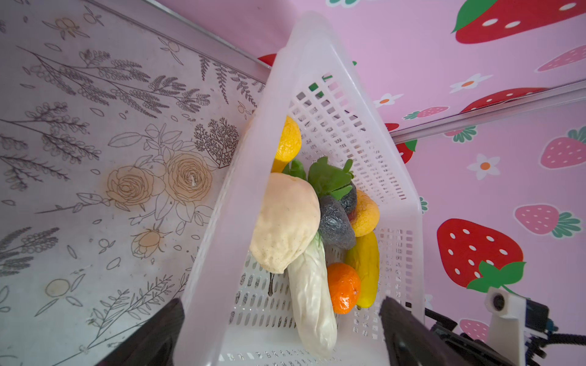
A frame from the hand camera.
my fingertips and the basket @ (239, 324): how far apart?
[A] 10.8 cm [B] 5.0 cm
[A] 10.8 cm
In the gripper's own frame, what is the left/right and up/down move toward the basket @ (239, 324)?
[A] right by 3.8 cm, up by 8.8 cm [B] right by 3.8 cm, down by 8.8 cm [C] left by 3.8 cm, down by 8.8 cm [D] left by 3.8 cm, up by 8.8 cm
[C] left by 3.8 cm, down by 8.8 cm
